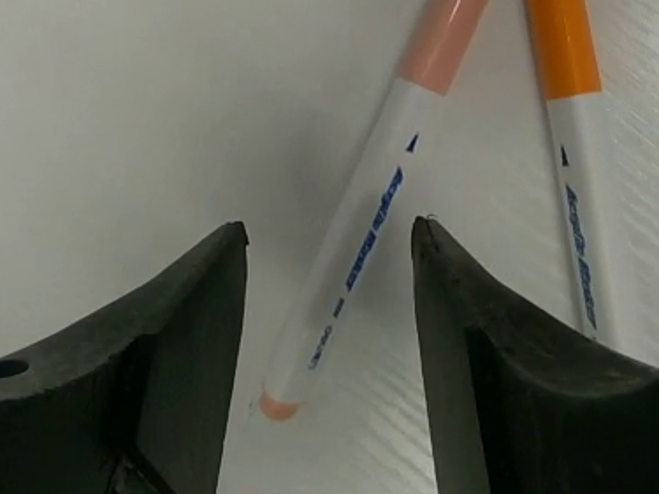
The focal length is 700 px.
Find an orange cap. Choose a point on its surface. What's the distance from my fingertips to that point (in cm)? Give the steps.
Where the fingertips would meet: at (328, 235), depth ≈ 14.9 cm
Orange cap: at (557, 27), depth ≈ 15.9 cm
Ahead = object depth − fingertip depth = 15.9 − 14.9 = 1.0 cm
Right of the fingertips ≈ 5.2 cm
Down from the fingertips ≈ -4.6 cm
Straight-line distance = √(ahead² + right² + down²) = √(1.0² + 5.2² + (-4.6)²) = 7.0 cm
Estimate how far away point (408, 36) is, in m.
0.170
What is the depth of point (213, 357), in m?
0.107
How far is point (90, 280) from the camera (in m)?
0.193
